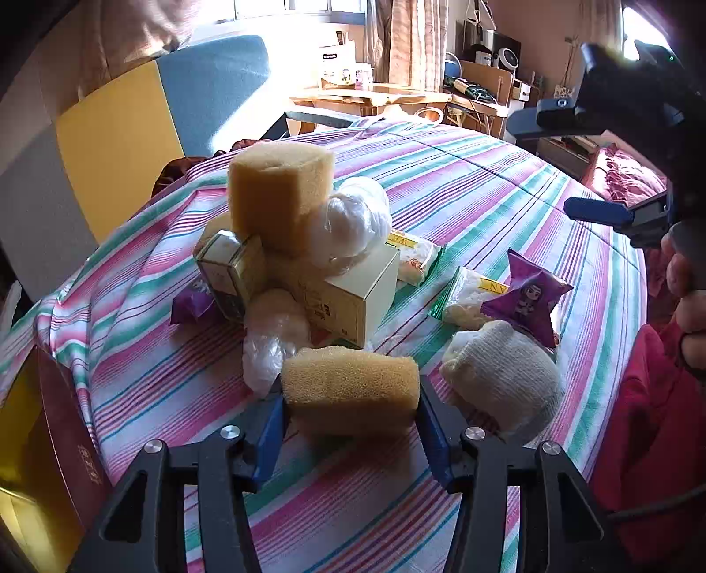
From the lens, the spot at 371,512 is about 11.5 centimeters away.
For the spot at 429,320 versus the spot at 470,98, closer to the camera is the spot at 429,320.
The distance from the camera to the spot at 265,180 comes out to 12.7 centimeters.
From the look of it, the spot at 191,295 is 17.2 centimeters from the camera.
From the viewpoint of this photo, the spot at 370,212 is 14.4 centimeters away.
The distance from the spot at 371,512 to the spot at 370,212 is 16.6 centimeters.
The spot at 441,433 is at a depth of 7.8 centimeters.
